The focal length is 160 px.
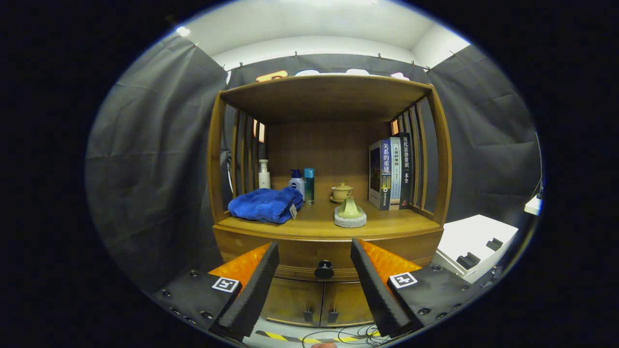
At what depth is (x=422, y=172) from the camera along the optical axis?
378 millimetres

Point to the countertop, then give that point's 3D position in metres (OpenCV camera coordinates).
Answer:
[387,224], at (0.180, 0.123, 0.346)

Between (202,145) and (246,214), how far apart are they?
0.900 meters

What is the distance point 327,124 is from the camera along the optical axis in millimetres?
650

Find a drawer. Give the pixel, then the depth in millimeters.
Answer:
(295, 258), 303 millimeters

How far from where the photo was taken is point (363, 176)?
0.653m

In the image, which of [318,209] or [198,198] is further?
[198,198]

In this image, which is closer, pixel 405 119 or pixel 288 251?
pixel 288 251

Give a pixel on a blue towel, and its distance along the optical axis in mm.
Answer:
(266,204), 377 mm

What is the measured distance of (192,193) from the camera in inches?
31.91

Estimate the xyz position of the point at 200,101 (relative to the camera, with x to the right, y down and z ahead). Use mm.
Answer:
(-852, -683, 818)

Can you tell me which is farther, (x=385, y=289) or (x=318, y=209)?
(x=318, y=209)

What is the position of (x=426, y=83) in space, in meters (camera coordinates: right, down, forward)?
(0.989, -0.973, 0.834)

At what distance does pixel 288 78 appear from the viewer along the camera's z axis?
293 mm

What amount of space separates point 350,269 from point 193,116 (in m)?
1.276

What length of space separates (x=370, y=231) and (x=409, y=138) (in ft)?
1.205

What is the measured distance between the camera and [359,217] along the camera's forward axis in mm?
345

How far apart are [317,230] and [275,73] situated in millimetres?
1386

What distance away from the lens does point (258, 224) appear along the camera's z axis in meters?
0.362

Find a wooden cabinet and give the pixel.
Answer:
(329, 193)

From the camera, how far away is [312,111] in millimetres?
520
